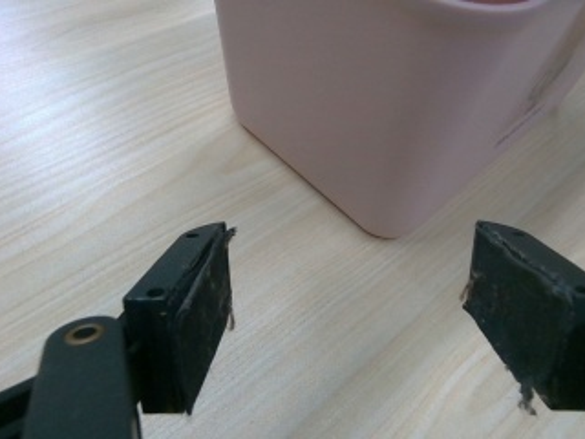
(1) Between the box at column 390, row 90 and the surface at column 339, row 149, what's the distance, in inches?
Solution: 2.0
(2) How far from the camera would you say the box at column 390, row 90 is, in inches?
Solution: 5.4
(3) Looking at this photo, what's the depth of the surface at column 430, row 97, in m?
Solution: 0.132
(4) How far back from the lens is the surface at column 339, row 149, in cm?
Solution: 18.5
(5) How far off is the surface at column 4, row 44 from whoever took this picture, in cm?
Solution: 31.4
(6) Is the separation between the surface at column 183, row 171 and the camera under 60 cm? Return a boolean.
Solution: True
